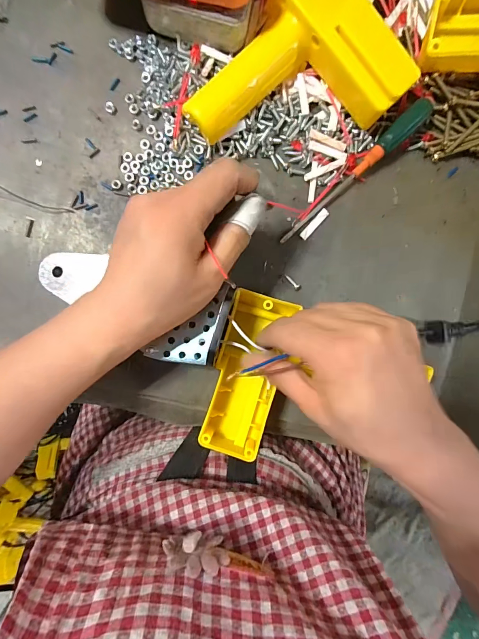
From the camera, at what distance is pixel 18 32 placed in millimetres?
240

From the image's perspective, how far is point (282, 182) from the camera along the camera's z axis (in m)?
0.254

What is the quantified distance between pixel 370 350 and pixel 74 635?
0.176 m

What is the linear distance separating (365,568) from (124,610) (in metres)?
0.153

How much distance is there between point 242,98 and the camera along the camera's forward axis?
0.229 m

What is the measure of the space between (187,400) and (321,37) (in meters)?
0.277

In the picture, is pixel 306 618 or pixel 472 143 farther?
pixel 472 143

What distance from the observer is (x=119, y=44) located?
0.241 meters

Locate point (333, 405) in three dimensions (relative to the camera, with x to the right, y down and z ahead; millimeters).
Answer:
(50, 45, 171)

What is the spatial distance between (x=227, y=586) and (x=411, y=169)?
12.24 inches

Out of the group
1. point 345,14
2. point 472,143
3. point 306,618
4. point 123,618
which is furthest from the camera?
point 472,143

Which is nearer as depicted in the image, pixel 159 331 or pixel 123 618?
pixel 123 618

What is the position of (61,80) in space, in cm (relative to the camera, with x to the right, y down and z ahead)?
(-13.4, -18.0, 24.1)

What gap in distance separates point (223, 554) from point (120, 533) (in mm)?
64

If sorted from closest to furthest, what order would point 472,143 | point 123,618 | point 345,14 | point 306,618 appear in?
point 123,618
point 306,618
point 345,14
point 472,143

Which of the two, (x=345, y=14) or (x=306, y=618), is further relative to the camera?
(x=345, y=14)

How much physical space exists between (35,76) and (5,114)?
0.119 feet

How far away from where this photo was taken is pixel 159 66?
0.791 ft

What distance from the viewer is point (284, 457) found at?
0.982 ft

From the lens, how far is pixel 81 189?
24.2 centimetres

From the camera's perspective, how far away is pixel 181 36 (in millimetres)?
237

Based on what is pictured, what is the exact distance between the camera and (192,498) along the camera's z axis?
0.224 m

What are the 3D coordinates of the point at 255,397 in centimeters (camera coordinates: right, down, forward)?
(1.3, 6.0, 24.7)
